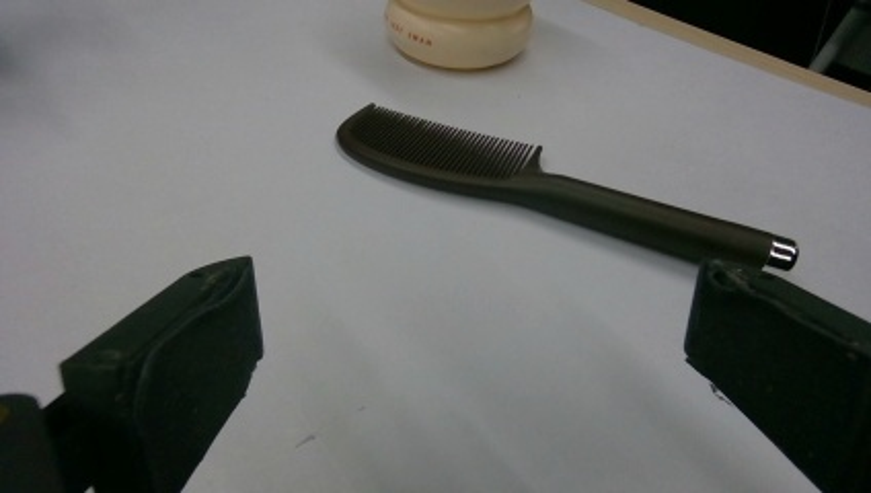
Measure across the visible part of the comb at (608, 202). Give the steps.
Real size ≈ 21.5 cm
Edge pixels: (339, 126), (795, 255)
Apparent size = √((795 − 339)² + (255 − 126)²) = 474 px
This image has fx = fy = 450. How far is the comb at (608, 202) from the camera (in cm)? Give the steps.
Depth = focal length × real size ÷ apparent size = 450 × 21.5 ÷ 474 = 20.4 cm
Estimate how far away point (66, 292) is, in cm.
16.9
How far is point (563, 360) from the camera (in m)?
0.162
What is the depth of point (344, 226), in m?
0.200
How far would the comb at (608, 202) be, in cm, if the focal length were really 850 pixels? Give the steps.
Depth = focal length × real size ÷ apparent size = 850 × 21.5 ÷ 474 = 38.6 cm
